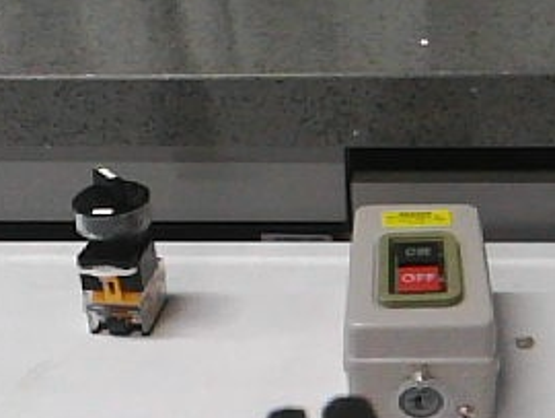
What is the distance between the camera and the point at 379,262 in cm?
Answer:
about 41.3 cm
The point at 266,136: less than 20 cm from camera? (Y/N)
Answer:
N
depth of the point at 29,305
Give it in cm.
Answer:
about 49.9 cm
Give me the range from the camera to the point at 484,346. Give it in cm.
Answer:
about 37.3 cm
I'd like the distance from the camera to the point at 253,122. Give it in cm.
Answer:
about 50.4 cm
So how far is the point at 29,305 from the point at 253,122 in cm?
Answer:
about 14.1 cm
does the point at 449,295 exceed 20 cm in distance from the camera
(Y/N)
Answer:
Y
